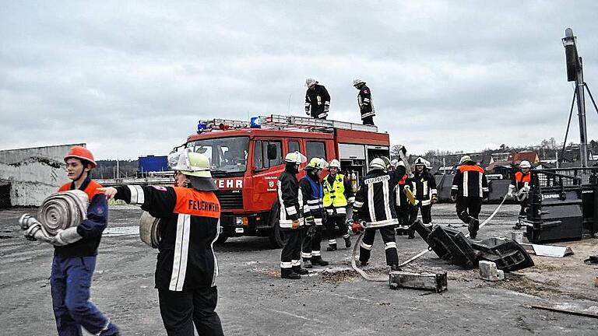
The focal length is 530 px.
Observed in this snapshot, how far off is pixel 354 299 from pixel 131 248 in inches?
267

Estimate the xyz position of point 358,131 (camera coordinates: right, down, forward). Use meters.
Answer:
(1.57, -0.97, 14.02)

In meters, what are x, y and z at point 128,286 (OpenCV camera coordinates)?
(-2.40, 1.67, 7.50)

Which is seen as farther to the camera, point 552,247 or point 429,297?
point 552,247

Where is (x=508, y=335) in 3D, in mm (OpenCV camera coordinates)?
(1950, 1559, 4953)

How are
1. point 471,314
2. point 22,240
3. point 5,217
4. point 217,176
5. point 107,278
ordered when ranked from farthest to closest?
point 5,217, point 22,240, point 217,176, point 107,278, point 471,314

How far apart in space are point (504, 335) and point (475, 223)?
6606 millimetres

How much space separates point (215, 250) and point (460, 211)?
17.7 ft

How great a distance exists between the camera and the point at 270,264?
9.19 meters

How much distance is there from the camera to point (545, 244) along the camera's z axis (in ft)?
34.5

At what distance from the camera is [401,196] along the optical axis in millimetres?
12539

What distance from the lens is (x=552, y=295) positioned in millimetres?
6488

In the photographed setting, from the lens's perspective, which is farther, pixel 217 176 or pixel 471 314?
pixel 217 176

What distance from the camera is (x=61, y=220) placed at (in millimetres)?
4109

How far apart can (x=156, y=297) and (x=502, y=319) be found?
4085 millimetres

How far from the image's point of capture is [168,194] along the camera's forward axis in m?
3.71

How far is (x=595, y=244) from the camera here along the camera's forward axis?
1035 centimetres

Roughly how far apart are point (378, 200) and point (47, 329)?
486 cm

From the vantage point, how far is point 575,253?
9445mm

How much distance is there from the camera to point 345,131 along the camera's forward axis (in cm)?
1337

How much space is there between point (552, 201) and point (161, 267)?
911 centimetres

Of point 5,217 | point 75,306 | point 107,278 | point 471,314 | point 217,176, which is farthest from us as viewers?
point 5,217

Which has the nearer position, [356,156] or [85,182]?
[85,182]
